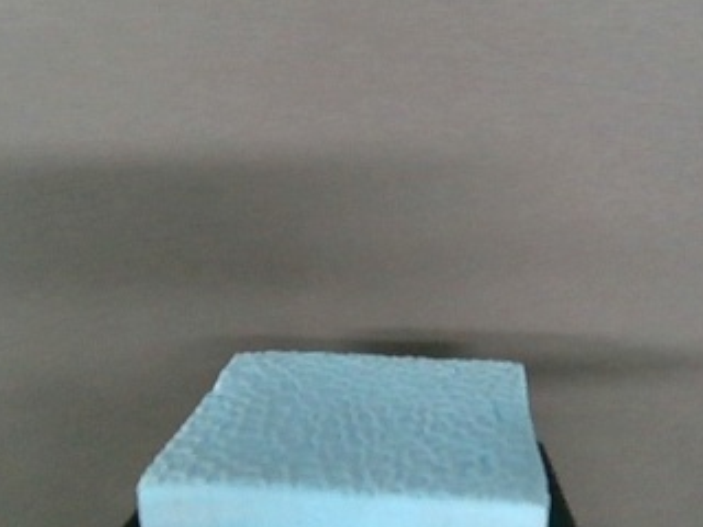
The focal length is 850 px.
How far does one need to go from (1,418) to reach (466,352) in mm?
119

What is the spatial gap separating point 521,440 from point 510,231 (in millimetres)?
67

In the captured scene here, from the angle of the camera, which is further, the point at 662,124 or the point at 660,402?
the point at 660,402

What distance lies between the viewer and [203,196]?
0.201m

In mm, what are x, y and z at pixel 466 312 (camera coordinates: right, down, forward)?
(28, 12, 205)

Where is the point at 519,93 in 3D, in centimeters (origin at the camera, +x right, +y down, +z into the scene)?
(3.8, -3.8, 18.7)

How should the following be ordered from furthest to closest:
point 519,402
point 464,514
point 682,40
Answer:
point 682,40 > point 519,402 > point 464,514

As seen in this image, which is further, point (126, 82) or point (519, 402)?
point (126, 82)

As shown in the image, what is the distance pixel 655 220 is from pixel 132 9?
12.8 cm

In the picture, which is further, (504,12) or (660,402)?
(660,402)

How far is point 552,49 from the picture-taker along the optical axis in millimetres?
183

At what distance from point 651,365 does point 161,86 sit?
134 millimetres

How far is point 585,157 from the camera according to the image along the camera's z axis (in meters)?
0.190

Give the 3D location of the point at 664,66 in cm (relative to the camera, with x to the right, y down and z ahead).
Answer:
(7.0, -4.4, 18.3)

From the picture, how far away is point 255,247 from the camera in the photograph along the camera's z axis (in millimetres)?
203

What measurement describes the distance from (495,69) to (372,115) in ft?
0.097

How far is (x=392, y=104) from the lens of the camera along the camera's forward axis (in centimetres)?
19.0

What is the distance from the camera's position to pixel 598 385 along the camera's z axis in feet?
0.683

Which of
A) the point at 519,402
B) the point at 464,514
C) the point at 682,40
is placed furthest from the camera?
the point at 682,40

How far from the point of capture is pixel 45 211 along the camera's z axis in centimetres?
20.5

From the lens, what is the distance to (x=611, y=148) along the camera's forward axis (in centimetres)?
18.9

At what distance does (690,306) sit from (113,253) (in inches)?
5.46

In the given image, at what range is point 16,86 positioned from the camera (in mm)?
196
